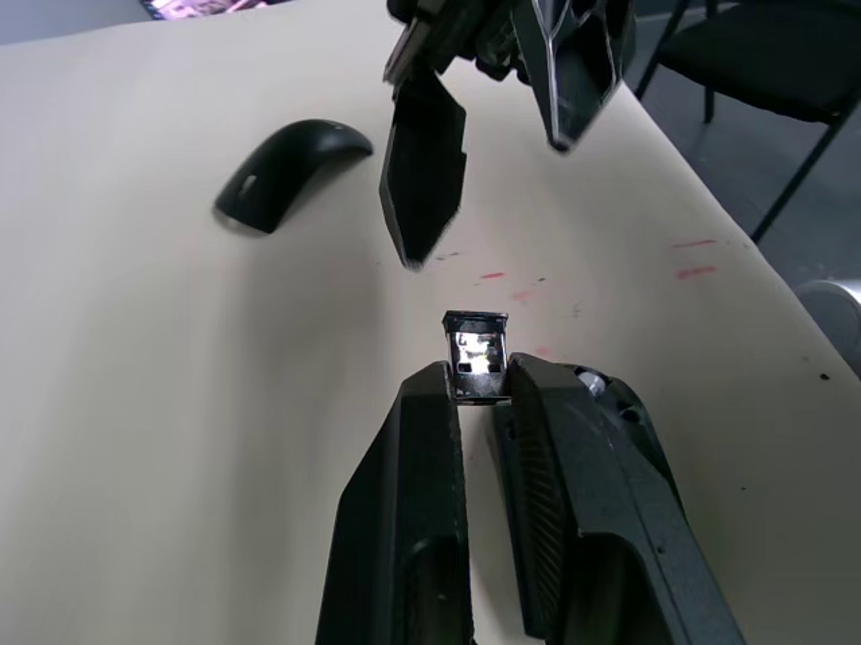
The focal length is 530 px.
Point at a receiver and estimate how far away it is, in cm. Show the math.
Location: (478, 358)
Edge pixels: (451, 357), (506, 357)
Size in the image = 506 - 451 = 55 px
Real size ≈ 1.1 cm
Depth = focal length × real size / size in the image = 530 × 1.1 / 55 = 10.6 cm
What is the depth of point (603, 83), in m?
0.116
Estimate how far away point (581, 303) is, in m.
0.258
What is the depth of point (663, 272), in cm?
26.5
